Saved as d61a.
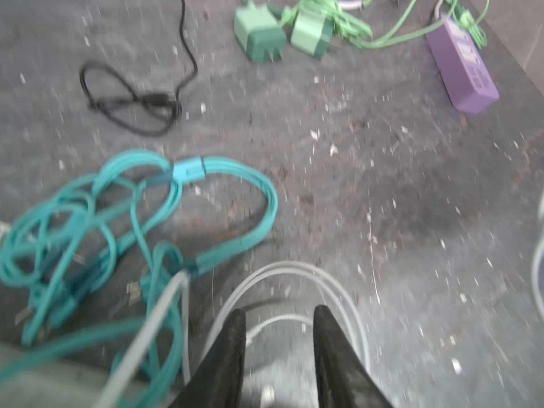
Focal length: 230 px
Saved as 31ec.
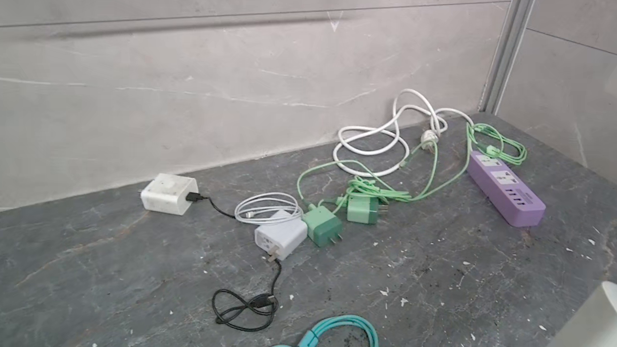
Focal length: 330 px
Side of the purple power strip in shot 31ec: right.
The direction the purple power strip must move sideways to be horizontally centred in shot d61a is left.
